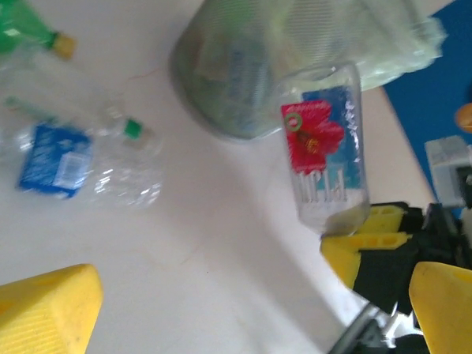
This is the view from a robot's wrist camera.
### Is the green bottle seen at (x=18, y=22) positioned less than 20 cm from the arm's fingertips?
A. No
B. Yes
A

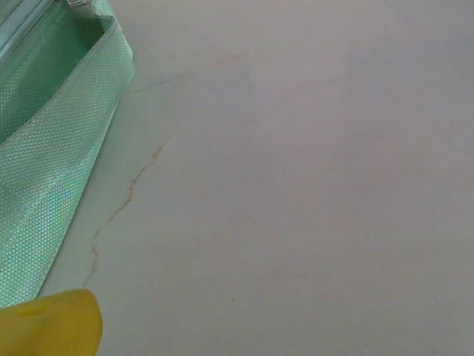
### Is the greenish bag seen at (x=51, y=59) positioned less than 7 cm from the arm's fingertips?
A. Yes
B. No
B

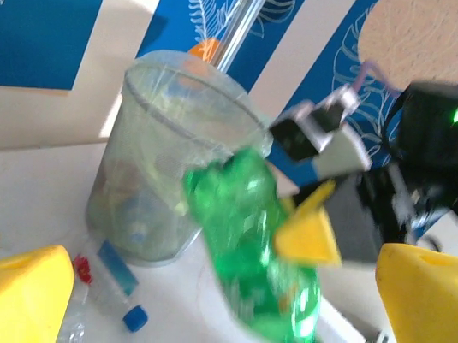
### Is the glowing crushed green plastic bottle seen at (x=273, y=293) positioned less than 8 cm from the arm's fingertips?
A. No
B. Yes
A

